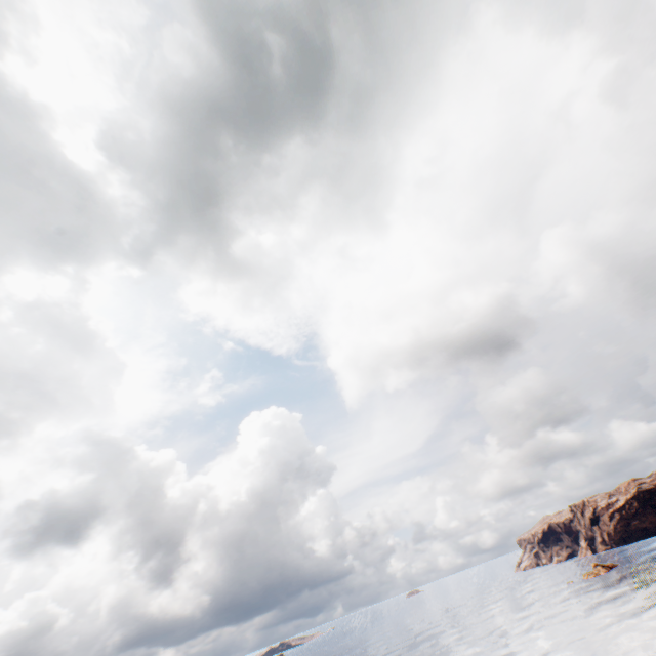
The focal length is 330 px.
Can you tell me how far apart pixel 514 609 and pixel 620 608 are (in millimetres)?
36384

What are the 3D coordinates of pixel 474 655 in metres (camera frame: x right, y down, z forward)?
(24.55, 55.04, 55.12)

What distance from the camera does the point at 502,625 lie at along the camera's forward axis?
66.9 meters

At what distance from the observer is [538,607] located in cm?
7062

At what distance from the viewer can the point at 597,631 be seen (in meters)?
44.8

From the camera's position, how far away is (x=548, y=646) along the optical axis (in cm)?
4638

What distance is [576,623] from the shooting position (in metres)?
51.1

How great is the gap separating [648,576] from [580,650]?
36.3m

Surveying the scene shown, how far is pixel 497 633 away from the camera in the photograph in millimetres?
62312

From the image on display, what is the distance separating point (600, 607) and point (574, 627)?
9485mm

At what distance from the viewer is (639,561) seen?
254 ft

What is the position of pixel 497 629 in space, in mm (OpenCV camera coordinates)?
(33746, 60050, 65250)

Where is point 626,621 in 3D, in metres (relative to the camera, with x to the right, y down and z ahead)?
(40.28, 39.59, 44.22)

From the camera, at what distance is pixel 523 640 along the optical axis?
53219 mm

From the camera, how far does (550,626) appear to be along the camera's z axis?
54375mm

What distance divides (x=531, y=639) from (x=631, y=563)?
4857 centimetres
